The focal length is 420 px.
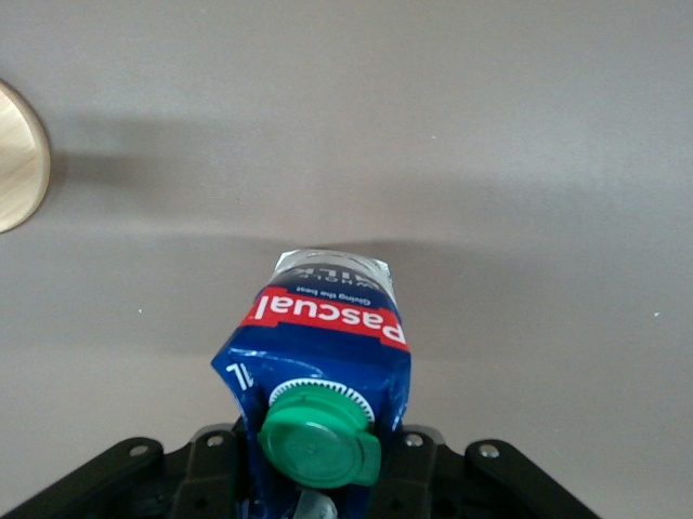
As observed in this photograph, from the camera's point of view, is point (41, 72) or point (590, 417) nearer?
point (41, 72)

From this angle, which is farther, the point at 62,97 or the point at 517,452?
the point at 62,97

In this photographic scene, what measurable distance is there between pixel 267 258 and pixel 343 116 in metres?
0.128

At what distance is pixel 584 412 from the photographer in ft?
1.272

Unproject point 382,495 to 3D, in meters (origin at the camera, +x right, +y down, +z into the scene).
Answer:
(0.007, 0.048, 0.087)

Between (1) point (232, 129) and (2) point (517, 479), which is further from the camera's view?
(1) point (232, 129)

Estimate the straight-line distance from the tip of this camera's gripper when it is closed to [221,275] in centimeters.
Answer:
21.0

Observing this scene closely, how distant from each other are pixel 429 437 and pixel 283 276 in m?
0.085

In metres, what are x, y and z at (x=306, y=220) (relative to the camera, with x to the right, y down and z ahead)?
(-0.034, -0.035, 0.337)

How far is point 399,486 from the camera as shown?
9.0 cm

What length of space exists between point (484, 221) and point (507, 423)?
0.626 ft

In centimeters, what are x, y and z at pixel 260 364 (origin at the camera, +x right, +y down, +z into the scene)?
(-2.6, 2.9, 12.2)

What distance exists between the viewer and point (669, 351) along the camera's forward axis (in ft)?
1.241

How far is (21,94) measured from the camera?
0.307 metres

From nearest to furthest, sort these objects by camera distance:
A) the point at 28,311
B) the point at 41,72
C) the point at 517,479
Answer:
the point at 517,479 < the point at 41,72 < the point at 28,311

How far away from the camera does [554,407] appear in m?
0.385

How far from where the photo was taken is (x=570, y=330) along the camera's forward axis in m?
0.369

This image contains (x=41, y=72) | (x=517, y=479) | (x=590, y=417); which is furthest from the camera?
(x=590, y=417)

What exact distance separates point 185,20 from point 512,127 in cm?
25.9

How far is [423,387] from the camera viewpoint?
374mm

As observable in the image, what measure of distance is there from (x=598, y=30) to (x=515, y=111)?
84mm

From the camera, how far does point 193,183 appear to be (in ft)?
1.072

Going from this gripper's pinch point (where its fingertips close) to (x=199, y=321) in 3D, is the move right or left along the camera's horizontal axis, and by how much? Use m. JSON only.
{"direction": "left", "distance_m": 0.116}

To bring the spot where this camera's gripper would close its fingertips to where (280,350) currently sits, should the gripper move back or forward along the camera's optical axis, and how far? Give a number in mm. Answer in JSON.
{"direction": "back", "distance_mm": 42}

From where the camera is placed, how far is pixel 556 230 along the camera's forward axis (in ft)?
1.146

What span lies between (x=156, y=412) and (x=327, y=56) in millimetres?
329

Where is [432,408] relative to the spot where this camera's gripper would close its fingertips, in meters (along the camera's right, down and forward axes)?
(0.085, 0.068, 0.215)
